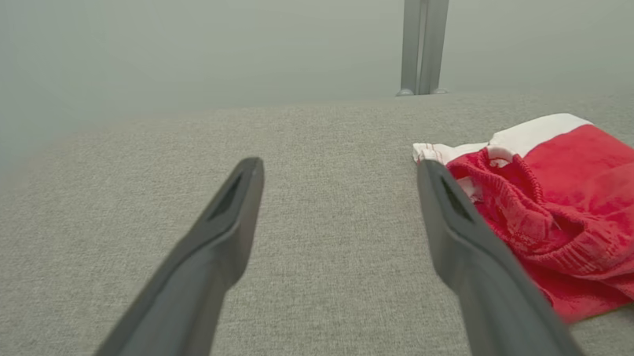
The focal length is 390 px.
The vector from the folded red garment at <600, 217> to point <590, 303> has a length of 1.8 in.
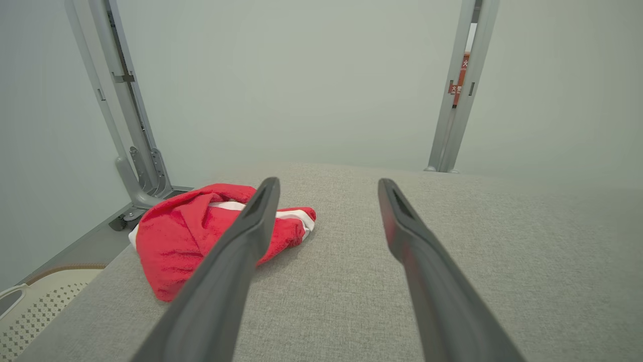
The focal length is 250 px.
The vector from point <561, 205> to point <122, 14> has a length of 45.7 in.
